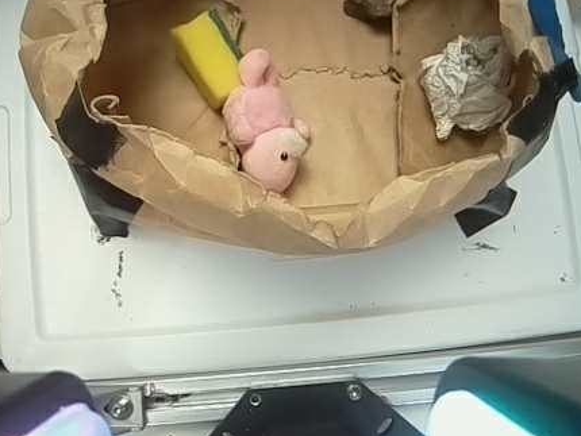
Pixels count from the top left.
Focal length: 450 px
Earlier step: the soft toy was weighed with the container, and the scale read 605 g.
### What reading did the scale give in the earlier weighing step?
605 g

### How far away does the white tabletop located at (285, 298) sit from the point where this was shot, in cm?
27.9 centimetres.

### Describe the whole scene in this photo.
A torn-edged brown paper container, held down with black tape, sits on a white surface. Inside it are a pink plush toy, a yellow and green sponge, a crumpled whitish wad and a brown lump at the top edge. Parts of the gripper and a metal rail show along the bottom.

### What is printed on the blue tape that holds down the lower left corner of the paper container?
The tape at the lower left corner is black, not blue, and no printing can be seen on it.

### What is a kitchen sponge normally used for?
It is normally used for washing dishes and wiping surfaces clean.

